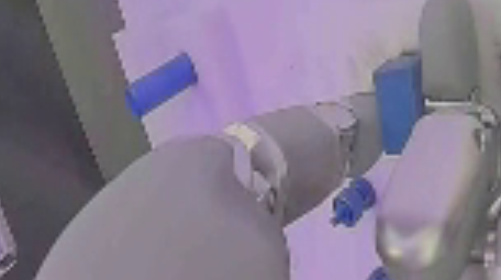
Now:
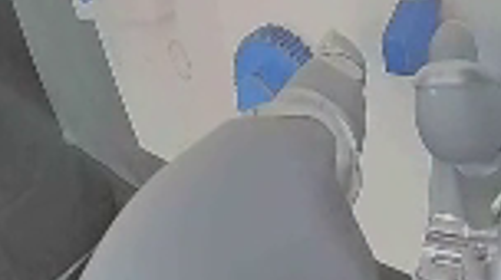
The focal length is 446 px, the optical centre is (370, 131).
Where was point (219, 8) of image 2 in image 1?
[341, 234]
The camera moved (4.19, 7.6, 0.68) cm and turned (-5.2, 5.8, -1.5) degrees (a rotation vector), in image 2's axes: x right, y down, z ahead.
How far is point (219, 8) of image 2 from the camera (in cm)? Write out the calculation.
In image 1: (341, 234)
Lens distortion: too large to triangulate
Depth by eye ≈ 23.2 cm
